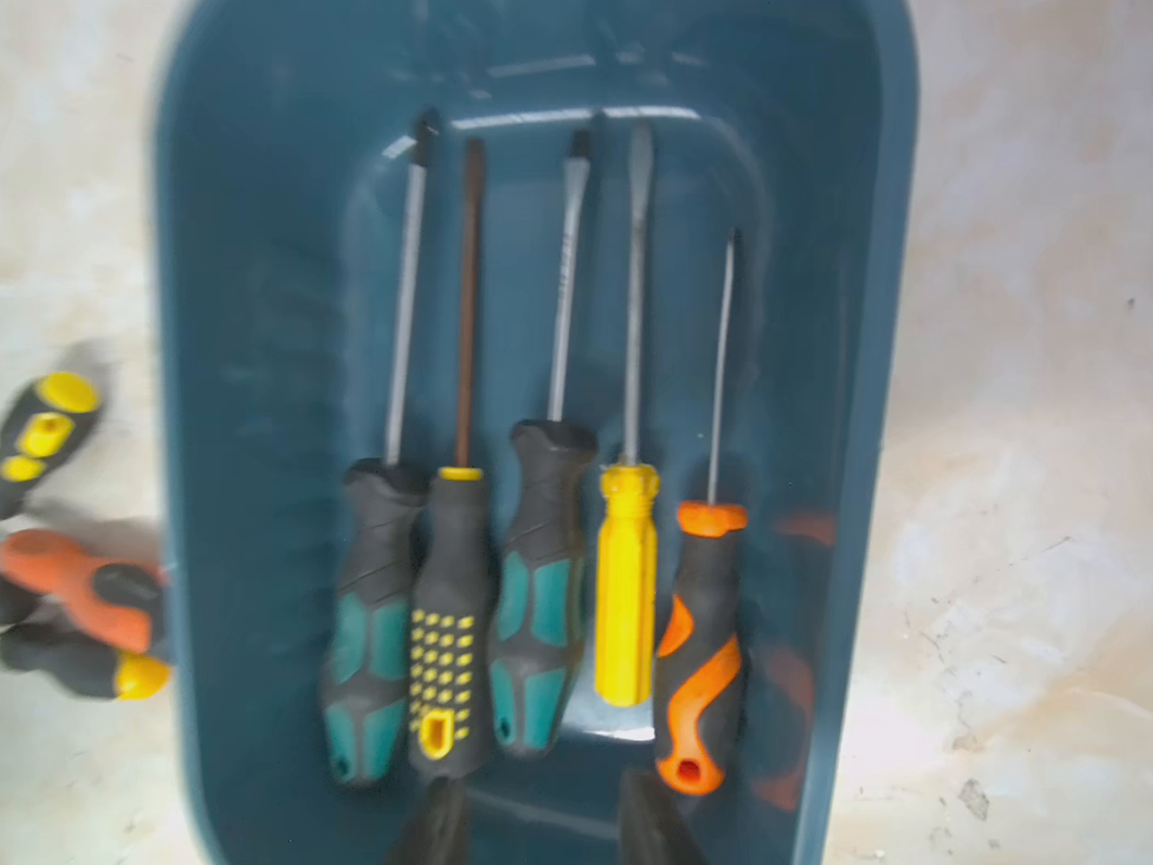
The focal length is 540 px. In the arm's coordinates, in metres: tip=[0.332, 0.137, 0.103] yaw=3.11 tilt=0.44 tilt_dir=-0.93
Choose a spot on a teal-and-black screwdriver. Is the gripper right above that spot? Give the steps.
Teal-and-black screwdriver: at (536, 624)
Where the gripper would land: (617, 620)
Offset right in the picture ≈ -0.021 m
Offset up in the picture ≈ 0.001 m
Picture right, in the arm's axes = (cos(yaw), sin(yaw)) = (cos(3.11), sin(3.11)) = (-1.000, 0.032)
Picture up, in the arm's axes = (-sin(yaw), cos(yaw)) = (-0.032, -1.000)
Move = offset right * picture right + offset up * picture up = -0.021 * (-1.000, 0.032) + 0.001 * (-0.032, -1.000) = (0.021, -0.002) m
Target = tip + move = (0.332, 0.137) + (0.021, -0.002) = (0.353, 0.135) m
Length of the move = sqrt(0.021^2 + (-0.002)^2) = 0.021 m
Lined up (within 0.02 m)? 0.021 >= 0.02, so no
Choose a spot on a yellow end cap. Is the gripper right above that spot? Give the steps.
Yellow end cap: at (64, 390)
Where the gripper would land: (617, 620)
Offset right in the picture ≈ -0.215 m
Offset up in the picture ≈ 0.065 m
Picture right, in the arm's axes = (cos(yaw), sin(yaw)) = (cos(3.11), sin(3.11)) = (-1.000, 0.032)
Picture up, in the arm's axes = (-sin(yaw), cos(yaw)) = (-0.032, -1.000)
Move = offset right * picture right + offset up * picture up = -0.215 * (-1.000, 0.032) + 0.065 * (-0.032, -1.000) = (0.213, -0.072) m
Target = tip + move = (0.332, 0.137) + (0.213, -0.072) = (0.545, 0.065) m
Length of the move = sqrt(0.213^2 + (-0.072)^2) = 0.225 m
Lined up (within 0.02 m)? 0.225 >= 0.02, so no
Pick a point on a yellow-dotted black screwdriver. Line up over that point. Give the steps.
Yellow-dotted black screwdriver: at (451, 709)
Where the gripper would land: (617, 620)
Offset right in the picture ≈ -0.050 m
Offset up in the picture ≈ -0.029 m
Picture right, in the arm's axes = (cos(yaw), sin(yaw)) = (cos(3.11), sin(3.11)) = (-1.000, 0.032)
Picture up, in the arm's axes = (-sin(yaw), cos(yaw)) = (-0.032, -1.000)
Move = offset right * picture right + offset up * picture up = -0.050 * (-1.000, 0.032) + (-0.029) * (-0.032, -1.000) = (0.051, 0.027) m
Target = tip + move = (0.332, 0.137) + (0.051, 0.027) = (0.383, 0.164) m
Length of the move = sqrt(0.051^2 + 0.027^2) = 0.058 m
Already lined up (within 0.02 m)? 0.058 >= 0.02, so no
